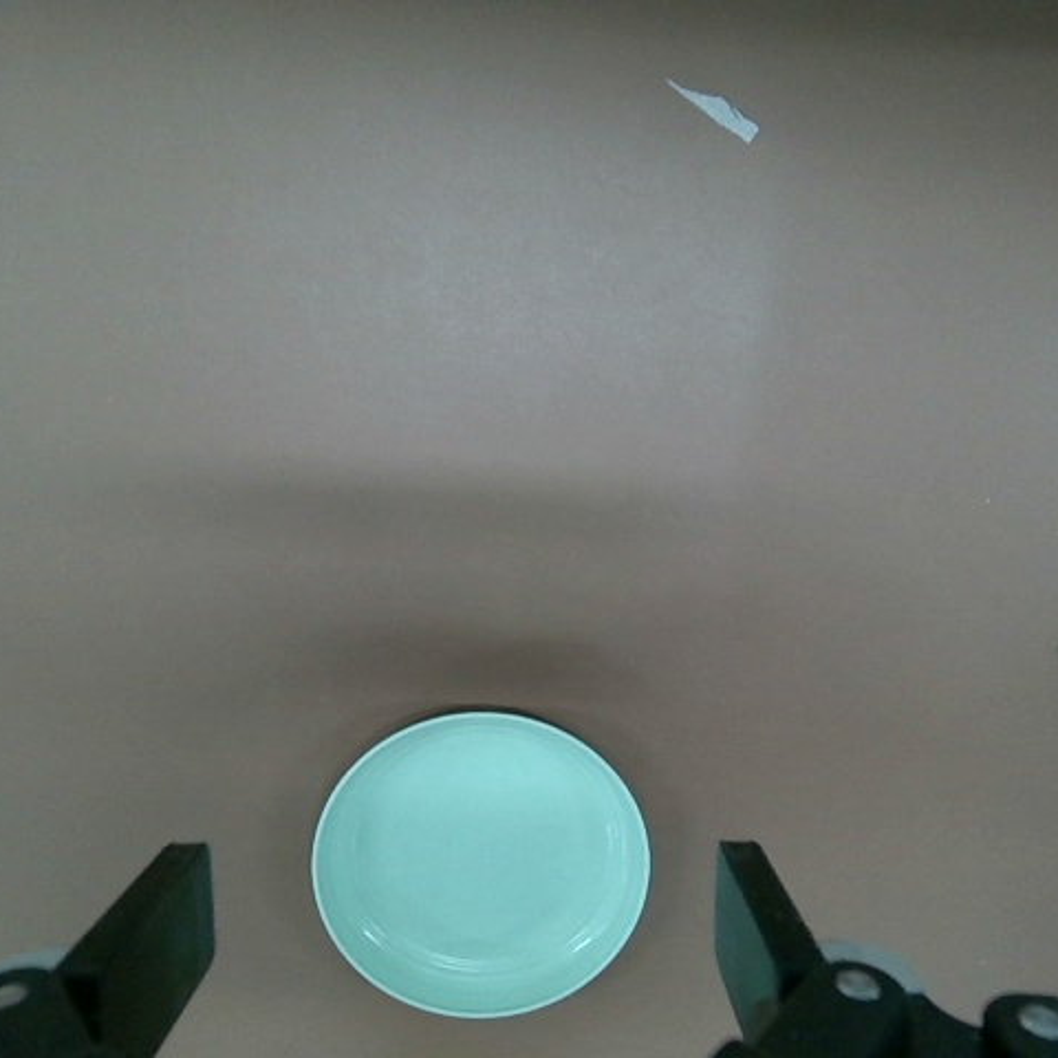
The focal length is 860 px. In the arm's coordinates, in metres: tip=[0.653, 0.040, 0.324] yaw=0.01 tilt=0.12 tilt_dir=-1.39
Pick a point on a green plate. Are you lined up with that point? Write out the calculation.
Green plate: pixel (481, 862)
Going straight down, the gripper lands at: (489, 527)
Offset right in the image ~ -0.010 m
Offset up in the image ~ -0.206 m
Image right, in the arm's axes = (cos(yaw), sin(yaw)) = (cos(0.01), sin(0.01)) = (1.000, 0.010)
Image up, in the arm's axes = (-sin(yaw), cos(yaw)) = (-0.010, 1.000)
Move = offset right * image right + offset up * image up = -0.010 * (1.000, 0.010) + (-0.206) * (-0.010, 1.000) = (-0.008, -0.206) m
New position = tip + move = (0.653, 0.040) + (-0.008, -0.206) = (0.645, -0.166) m
Length of the move = sqrt((-0.008)**2 + (-0.206)**2) = 0.206 m
Lined up (within 0.02 m)? 0.206 >= 0.02, so no
